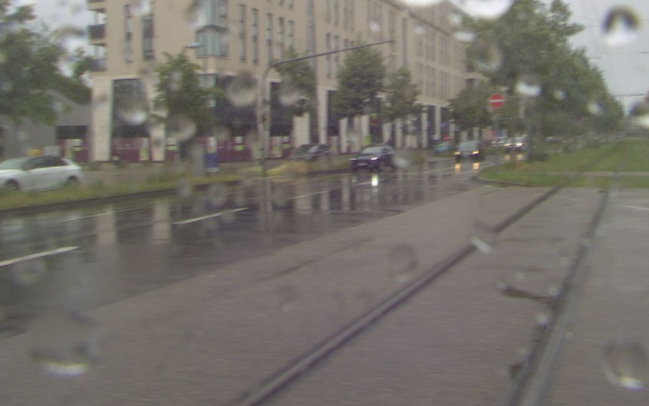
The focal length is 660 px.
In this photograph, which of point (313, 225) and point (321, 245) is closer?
point (321, 245)

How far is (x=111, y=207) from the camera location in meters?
21.6

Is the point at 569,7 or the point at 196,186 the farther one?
the point at 569,7

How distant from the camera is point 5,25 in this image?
19.1 m

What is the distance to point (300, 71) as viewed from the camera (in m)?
35.9

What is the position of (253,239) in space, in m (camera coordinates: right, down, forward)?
(-1.11, 0.54, 10.62)

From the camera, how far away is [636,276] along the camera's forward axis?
6995 mm

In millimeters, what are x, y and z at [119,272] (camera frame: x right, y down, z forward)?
(-2477, 796, 8194)

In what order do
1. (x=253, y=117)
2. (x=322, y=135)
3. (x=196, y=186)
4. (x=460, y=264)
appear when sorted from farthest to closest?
1. (x=322, y=135)
2. (x=253, y=117)
3. (x=196, y=186)
4. (x=460, y=264)

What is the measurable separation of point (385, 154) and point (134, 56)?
1089 inches

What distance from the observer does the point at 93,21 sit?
186ft

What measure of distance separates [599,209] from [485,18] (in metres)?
17.3

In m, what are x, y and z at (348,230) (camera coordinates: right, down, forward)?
(0.39, 0.44, 11.06)

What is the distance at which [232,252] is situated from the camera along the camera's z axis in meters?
9.24

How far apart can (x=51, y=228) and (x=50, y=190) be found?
3.22 meters

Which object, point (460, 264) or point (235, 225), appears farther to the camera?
point (235, 225)

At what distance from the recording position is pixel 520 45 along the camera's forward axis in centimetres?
2961

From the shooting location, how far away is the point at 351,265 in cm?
800

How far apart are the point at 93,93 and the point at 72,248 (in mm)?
51857

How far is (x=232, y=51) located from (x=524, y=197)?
41.1 meters

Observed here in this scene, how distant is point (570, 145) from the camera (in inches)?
2279

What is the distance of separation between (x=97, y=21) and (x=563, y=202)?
167ft

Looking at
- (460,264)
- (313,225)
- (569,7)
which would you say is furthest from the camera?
(569,7)
